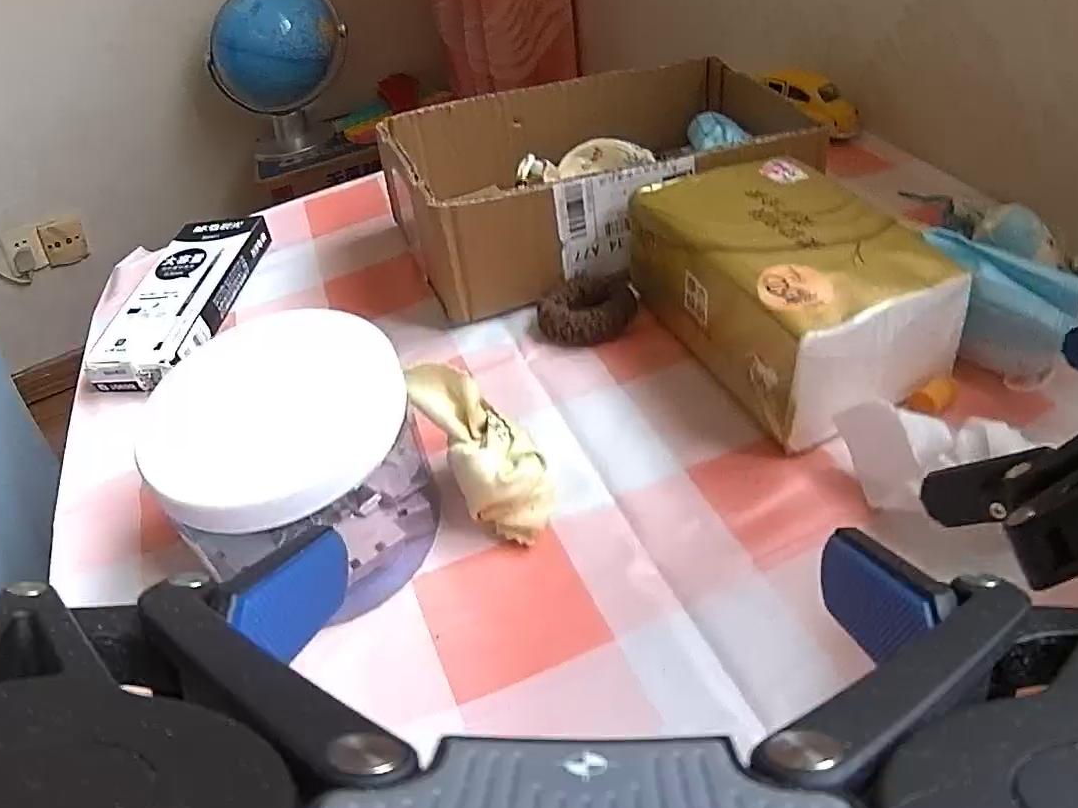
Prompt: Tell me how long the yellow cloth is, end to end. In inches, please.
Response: approximately 3.0 inches

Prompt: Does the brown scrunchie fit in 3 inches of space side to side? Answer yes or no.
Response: yes

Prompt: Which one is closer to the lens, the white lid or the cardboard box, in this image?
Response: the white lid

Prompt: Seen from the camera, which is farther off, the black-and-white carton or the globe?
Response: the globe

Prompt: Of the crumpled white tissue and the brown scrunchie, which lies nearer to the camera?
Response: the crumpled white tissue

